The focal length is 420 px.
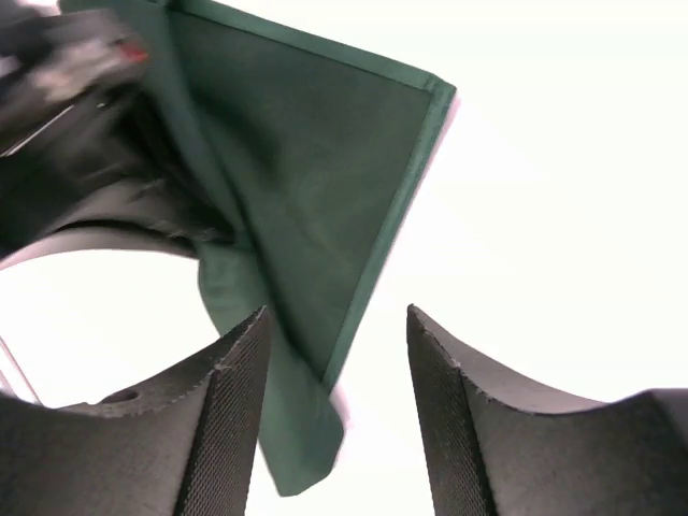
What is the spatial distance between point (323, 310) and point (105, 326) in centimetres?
14.0

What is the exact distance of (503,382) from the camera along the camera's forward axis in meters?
0.077

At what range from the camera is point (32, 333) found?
10.57 inches

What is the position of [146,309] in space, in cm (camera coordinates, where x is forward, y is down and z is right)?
(24.8, 3.0, -11.6)

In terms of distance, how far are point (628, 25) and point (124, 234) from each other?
0.219 metres

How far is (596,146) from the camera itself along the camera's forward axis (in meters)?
0.185

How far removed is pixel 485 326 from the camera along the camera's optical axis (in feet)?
0.689

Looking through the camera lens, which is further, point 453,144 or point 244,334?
point 453,144

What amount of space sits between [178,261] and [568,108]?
212 mm

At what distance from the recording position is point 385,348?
223 millimetres

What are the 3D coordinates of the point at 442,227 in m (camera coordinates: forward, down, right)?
(0.205, -0.015, 0.049)

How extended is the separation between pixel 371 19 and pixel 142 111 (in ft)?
0.363

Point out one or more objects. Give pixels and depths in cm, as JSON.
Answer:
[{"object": "napkin", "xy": [313, 183], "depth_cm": 21.2}]

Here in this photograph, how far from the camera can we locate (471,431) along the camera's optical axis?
0.253ft

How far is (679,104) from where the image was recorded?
175mm

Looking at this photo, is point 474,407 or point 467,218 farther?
point 467,218

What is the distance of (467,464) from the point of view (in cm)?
8.0

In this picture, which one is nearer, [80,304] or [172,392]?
[172,392]
